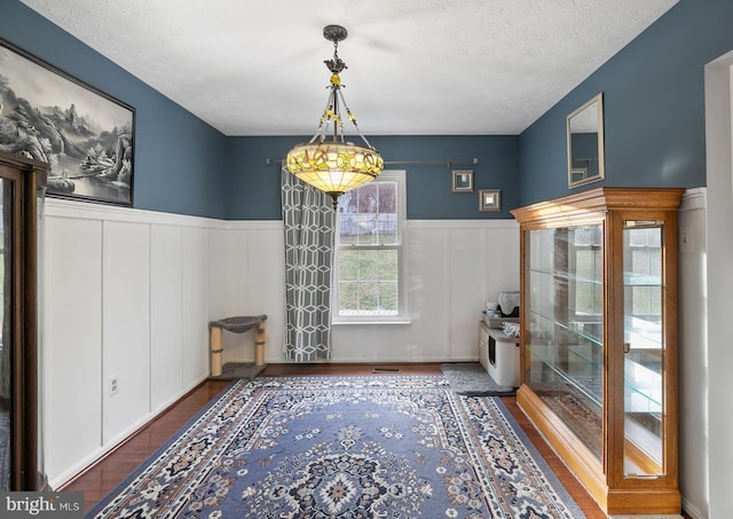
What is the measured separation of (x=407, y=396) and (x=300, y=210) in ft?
7.40

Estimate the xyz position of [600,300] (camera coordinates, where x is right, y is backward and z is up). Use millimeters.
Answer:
(1306, -2076, -230)

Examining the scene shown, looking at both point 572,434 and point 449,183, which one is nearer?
point 572,434

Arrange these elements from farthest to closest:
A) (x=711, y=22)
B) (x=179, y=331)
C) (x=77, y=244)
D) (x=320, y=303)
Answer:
(x=320, y=303)
(x=179, y=331)
(x=77, y=244)
(x=711, y=22)

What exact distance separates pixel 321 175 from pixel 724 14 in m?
2.00

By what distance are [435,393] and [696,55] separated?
288 cm

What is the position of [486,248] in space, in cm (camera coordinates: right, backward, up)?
(137, -425, 13)

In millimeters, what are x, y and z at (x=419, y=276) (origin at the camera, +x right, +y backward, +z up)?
(607, -4246, -196)

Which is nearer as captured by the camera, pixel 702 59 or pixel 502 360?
pixel 702 59

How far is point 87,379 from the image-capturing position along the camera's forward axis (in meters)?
2.31

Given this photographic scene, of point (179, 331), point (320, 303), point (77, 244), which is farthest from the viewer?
point (320, 303)

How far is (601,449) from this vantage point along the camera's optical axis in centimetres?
199

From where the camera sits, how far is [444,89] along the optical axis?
302 centimetres

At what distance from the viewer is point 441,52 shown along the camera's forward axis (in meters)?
2.42

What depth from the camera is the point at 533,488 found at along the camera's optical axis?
2.07 metres

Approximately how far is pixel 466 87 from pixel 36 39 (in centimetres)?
276

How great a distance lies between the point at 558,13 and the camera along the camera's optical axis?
201cm

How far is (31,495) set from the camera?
1.47 m

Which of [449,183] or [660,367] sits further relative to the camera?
[449,183]

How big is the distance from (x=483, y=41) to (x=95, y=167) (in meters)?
2.57

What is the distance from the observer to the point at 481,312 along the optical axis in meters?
4.22

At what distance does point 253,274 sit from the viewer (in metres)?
4.23

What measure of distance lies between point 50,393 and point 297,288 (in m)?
2.35
